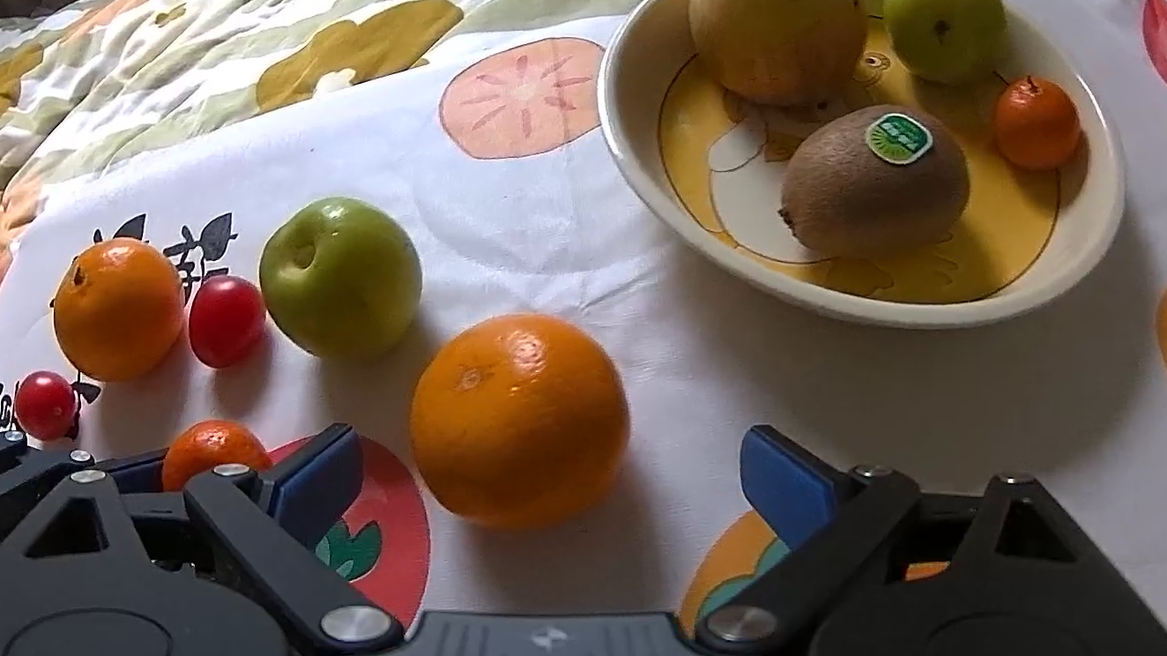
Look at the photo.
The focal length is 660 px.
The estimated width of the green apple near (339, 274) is 5.3 centimeters.
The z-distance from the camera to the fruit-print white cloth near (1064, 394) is 15.9 centimeters.
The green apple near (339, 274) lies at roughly 19.1 centimeters from the camera.
